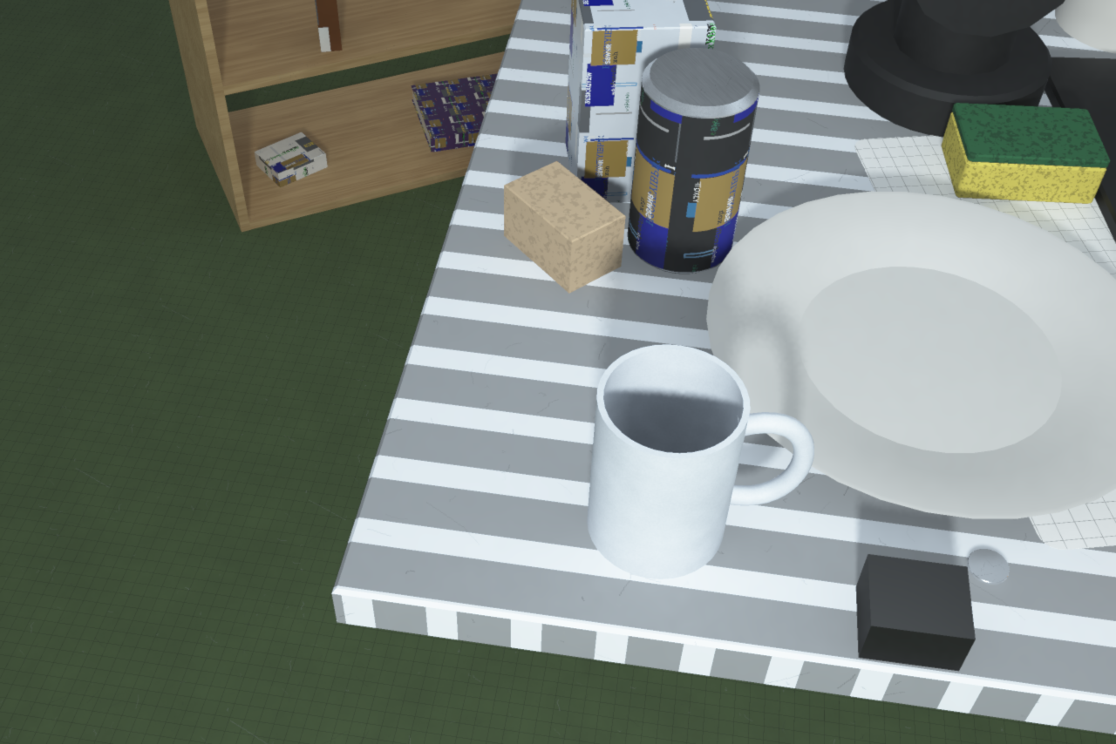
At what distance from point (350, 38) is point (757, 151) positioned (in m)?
1.024

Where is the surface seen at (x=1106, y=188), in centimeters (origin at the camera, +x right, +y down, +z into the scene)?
(35.9, -12.0, 81.2)

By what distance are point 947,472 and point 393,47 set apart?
1.256m

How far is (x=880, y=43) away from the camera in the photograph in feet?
2.891

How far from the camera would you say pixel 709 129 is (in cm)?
67.8

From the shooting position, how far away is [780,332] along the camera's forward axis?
717mm

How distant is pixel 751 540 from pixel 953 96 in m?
0.387

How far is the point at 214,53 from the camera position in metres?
1.599

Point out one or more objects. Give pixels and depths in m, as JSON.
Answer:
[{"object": "mug", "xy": [676, 492], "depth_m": 0.557}, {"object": "sponge", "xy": [1024, 153], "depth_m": 0.795}]

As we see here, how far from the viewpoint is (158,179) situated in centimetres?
188.9

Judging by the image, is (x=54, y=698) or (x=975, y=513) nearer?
(x=975, y=513)

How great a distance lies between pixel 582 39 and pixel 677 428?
246 mm

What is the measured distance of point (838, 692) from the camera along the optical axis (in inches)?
23.47

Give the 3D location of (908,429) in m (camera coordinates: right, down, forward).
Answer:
(0.190, 0.031, 0.673)

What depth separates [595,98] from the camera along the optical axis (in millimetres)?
745

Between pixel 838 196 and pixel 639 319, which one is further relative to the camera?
pixel 838 196

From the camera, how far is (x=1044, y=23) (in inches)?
38.35

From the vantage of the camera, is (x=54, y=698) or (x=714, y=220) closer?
(x=714, y=220)
